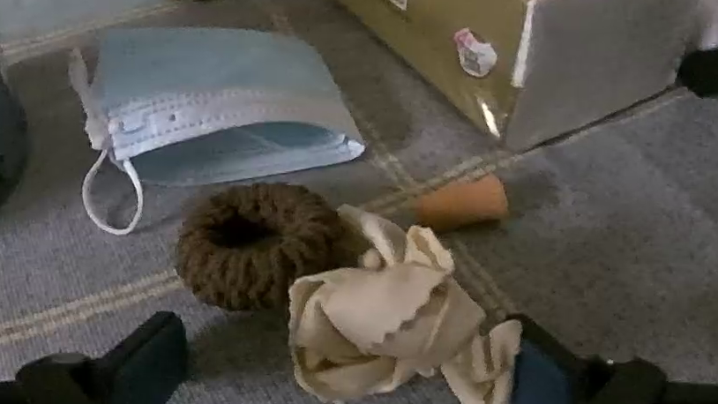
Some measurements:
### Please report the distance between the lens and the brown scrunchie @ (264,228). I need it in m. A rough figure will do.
It's 0.17 m away.

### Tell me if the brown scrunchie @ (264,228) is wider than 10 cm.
no

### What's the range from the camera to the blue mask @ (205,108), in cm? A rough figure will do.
That's 19 cm.

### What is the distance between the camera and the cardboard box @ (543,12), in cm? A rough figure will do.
Estimated at 18 cm.

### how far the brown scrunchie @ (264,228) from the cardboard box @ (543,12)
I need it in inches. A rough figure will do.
It comes to 4 in.

